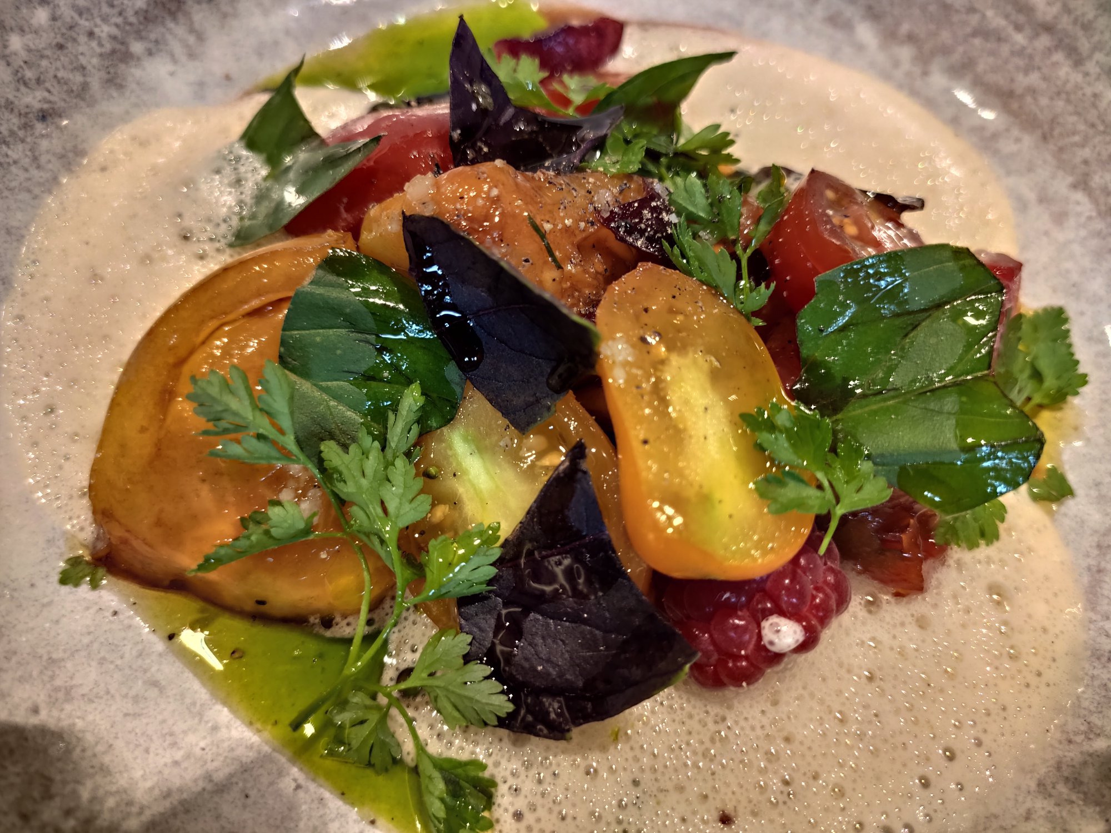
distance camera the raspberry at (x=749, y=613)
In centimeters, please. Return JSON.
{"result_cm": 10.3}
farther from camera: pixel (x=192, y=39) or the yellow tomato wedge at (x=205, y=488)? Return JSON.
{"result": "pixel (x=192, y=39)"}
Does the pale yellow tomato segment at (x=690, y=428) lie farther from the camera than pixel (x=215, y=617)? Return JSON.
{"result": false}
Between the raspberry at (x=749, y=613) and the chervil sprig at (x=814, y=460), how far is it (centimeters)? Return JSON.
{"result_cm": 2.1}
